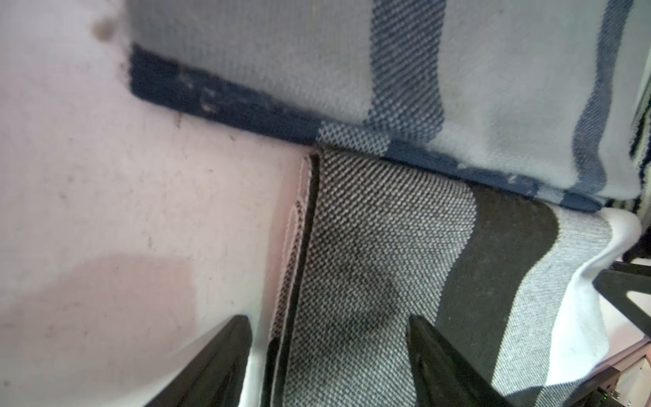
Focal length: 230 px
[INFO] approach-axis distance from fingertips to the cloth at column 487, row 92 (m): 0.041
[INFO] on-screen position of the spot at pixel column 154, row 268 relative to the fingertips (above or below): above
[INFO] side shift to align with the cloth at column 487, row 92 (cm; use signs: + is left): -6.7
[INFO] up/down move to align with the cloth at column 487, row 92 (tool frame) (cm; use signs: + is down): -8.3
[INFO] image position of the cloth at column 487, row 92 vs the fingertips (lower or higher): higher
